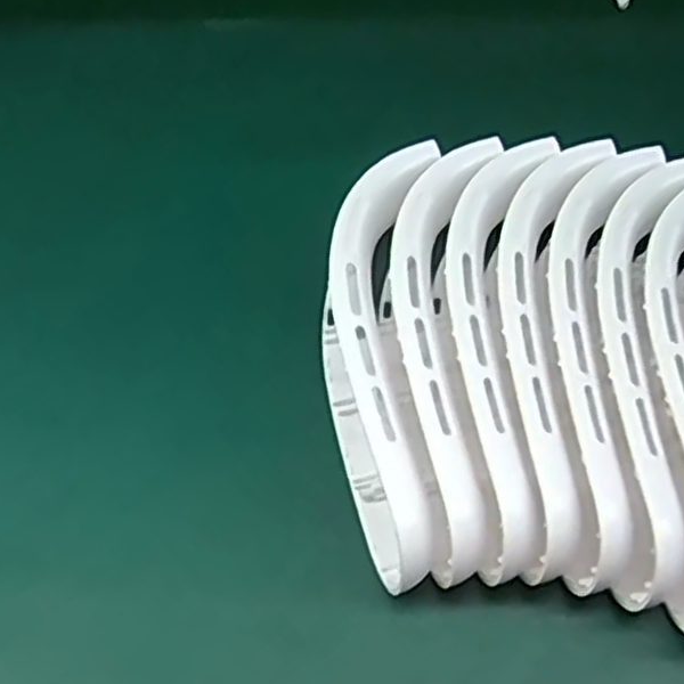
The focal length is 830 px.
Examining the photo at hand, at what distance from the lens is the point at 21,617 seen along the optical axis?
330 millimetres

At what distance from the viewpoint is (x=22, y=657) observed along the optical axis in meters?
0.321

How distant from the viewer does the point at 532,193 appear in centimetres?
37.3

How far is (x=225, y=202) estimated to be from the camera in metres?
0.418

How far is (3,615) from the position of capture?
0.331m

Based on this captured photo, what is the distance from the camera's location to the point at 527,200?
37.5 cm

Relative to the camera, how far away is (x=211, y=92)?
45.3 centimetres

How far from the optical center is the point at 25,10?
66.8 cm
